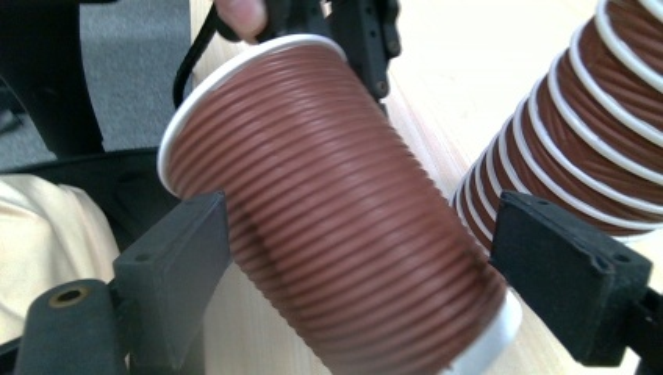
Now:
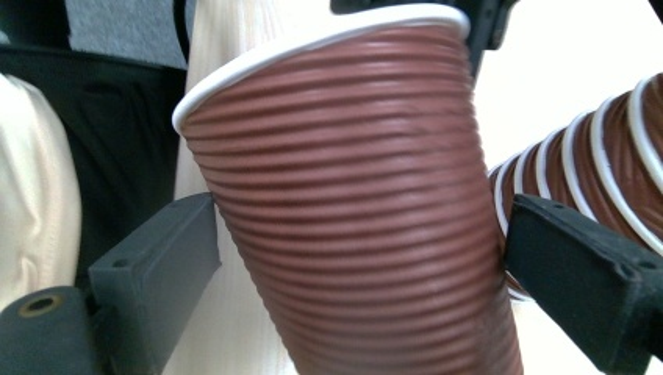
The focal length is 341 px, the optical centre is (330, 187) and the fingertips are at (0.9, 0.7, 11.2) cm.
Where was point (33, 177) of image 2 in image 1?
[87, 261]
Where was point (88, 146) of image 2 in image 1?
[128, 228]
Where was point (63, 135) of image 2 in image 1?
[106, 223]
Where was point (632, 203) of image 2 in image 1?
[574, 160]
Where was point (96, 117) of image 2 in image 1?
[130, 203]
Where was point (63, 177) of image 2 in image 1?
[110, 258]
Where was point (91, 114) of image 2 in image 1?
[126, 201]
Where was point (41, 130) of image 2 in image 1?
[88, 222]
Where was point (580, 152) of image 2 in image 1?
[527, 131]
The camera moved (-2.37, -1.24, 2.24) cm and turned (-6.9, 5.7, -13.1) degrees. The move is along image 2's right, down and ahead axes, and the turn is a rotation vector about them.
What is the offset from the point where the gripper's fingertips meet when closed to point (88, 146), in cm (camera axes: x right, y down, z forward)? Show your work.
Same point in image 1: (128, 228)
Lens distortion: small
With the camera's turn undone = (128, 228) rotated by (6.9, -5.7, 13.1) degrees = (80, 134)
Shift in y = 134 - 146 = -12 px
Pixels from centre = 134 - 187 = -53 px
Depth = (focal length × move down - pixels from centre × move ahead) / shift = (341 × (-1.24) - (-53) × 2.24) / (-12) = (-422.84 - (-118.72)) / (-12) = -304.12 / (-12) = 25.3 cm
Right of the camera ≈ -18.2 cm
Down from the camera ≈ -3.1 cm
From the fingertips = (right, down, depth) - fingertips = (-18.2, -3.1, 25.3) - (0.9, 0.7, 11.2) = (-19.1, -3.8, 14.1) cm
Between the fingers? no
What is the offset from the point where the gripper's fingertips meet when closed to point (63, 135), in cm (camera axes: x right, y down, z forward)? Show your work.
Same point in image 1: (106, 223)
Lens distortion: small, but there's too little parallax to triangulate reliably
Depth by eye ≈ 24.5 cm
Right of the camera ≈ -19.4 cm
Down from the camera ≈ -3.8 cm
From the fingertips = (right, down, depth) - fingertips = (-19.4, -3.8, 24.5) - (0.9, 0.7, 11.2) = (-20.3, -4.5, 13.3) cm
Between the fingers? no
